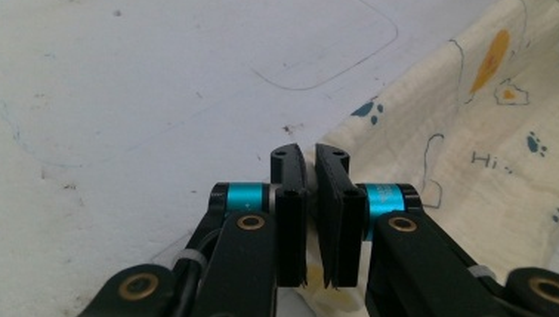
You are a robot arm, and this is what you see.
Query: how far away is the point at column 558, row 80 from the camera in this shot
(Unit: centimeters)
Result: approximately 25cm
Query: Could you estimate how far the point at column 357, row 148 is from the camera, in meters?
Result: approximately 0.13m
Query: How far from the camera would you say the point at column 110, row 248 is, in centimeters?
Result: approximately 14cm
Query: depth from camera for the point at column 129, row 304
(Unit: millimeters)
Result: approximately 52mm
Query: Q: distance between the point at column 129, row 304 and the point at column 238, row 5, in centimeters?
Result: approximately 25cm
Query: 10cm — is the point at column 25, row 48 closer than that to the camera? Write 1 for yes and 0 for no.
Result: 0
